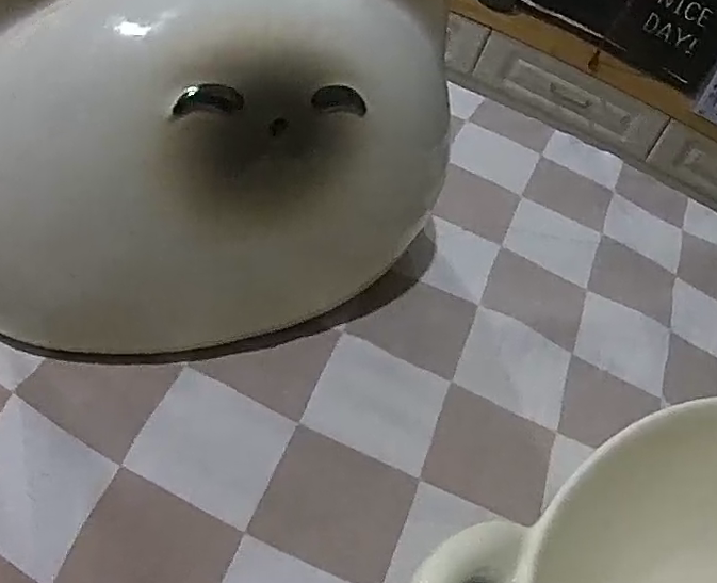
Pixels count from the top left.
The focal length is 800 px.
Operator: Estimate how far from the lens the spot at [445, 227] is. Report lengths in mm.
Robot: 319
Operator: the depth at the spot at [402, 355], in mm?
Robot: 264
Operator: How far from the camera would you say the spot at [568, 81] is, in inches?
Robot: 72.6
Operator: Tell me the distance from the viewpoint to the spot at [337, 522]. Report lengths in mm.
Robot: 213
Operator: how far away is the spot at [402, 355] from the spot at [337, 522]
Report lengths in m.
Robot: 0.069
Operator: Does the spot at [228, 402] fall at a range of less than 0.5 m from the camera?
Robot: Yes.
